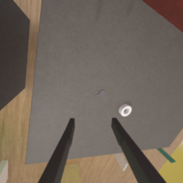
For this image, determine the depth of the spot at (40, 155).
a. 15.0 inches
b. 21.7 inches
a. 15.0 inches
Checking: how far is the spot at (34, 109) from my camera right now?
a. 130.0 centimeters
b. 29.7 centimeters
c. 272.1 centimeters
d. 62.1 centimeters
b. 29.7 centimeters
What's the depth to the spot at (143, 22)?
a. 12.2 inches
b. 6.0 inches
a. 12.2 inches
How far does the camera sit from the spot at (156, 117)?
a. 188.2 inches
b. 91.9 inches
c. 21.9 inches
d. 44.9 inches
c. 21.9 inches
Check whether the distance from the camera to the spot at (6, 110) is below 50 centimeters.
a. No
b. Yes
a. No
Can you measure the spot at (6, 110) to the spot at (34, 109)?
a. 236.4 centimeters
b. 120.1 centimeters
b. 120.1 centimeters
